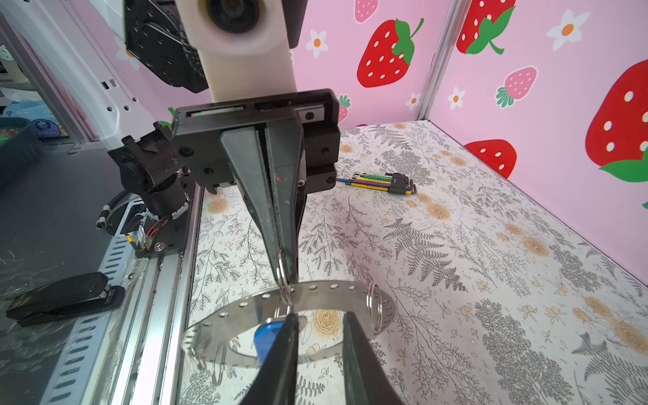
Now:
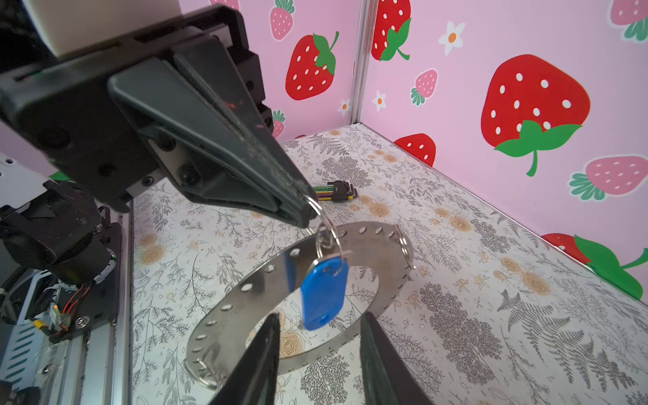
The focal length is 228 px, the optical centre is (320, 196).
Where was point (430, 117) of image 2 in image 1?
[516, 123]
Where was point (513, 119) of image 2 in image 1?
[636, 135]
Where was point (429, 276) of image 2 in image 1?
[488, 293]
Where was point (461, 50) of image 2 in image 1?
[577, 46]
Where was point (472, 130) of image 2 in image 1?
[572, 144]
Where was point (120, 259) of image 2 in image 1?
[192, 203]
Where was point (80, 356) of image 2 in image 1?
[155, 274]
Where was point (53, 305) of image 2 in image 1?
[141, 227]
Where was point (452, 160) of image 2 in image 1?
[534, 175]
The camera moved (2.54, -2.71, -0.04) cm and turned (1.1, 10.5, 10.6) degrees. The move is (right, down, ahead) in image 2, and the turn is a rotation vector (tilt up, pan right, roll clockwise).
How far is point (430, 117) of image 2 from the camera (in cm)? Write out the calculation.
In image 1: (516, 123)
Lens distortion: small
With the camera's turn undone = (516, 123) rotated by (-1.1, -10.5, -10.6) degrees = (438, 109)
Parallax in x = 438 - 430 = 8 px, too small to triangulate
Depth by eye ≈ 64.0 cm
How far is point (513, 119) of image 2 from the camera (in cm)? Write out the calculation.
In image 1: (636, 135)
Lens distortion: small
With the camera's turn undone = (636, 135) rotated by (-1.1, -10.5, -10.6) degrees = (525, 108)
Parallax in x = 525 - 513 = 12 px
Pixels from centre = 525 - 320 = 205 px
Depth = (focal length · move right - pixels from centre · move ahead) / parallax = (228 · 2.54 - 205 · (-0.04)) / 12 = (579.12 - (-8.2)) / 12 = 587.32 / 12 = 48.9 cm
